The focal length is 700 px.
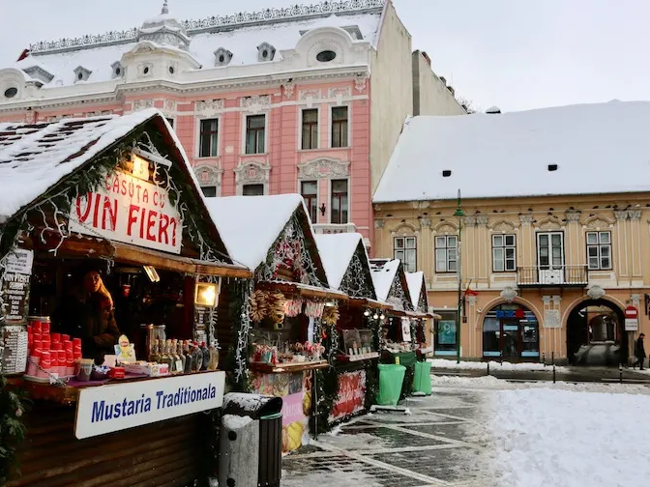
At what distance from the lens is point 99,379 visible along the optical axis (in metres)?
6.19

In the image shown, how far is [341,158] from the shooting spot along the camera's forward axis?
33.0m

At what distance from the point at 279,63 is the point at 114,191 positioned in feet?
91.0

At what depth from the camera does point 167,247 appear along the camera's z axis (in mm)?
7904

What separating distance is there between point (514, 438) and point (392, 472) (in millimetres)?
3482

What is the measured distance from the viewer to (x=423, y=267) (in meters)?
34.8

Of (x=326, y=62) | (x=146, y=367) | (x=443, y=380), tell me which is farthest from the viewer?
(x=326, y=62)

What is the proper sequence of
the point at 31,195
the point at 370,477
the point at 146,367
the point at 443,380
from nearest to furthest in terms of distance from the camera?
1. the point at 31,195
2. the point at 146,367
3. the point at 370,477
4. the point at 443,380

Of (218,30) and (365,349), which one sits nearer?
(365,349)

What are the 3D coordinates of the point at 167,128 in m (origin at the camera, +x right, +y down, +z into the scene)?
(-1.69, -1.24, 7.53)

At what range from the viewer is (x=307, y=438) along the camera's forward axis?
12.0 m

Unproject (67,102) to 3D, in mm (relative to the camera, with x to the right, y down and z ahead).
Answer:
(-12991, -7094, 35189)

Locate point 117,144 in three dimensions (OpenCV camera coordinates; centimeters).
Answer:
(-197, -94, 665)

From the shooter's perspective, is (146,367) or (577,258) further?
(577,258)

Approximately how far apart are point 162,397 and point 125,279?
11.7 feet

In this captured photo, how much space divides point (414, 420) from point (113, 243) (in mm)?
9978

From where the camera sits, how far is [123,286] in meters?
9.90

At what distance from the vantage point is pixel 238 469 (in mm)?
7800

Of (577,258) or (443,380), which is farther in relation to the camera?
(577,258)

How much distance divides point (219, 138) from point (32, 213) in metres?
29.1

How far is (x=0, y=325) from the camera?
17.8 feet

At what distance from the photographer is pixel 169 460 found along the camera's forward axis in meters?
7.68

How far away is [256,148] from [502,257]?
13086 millimetres
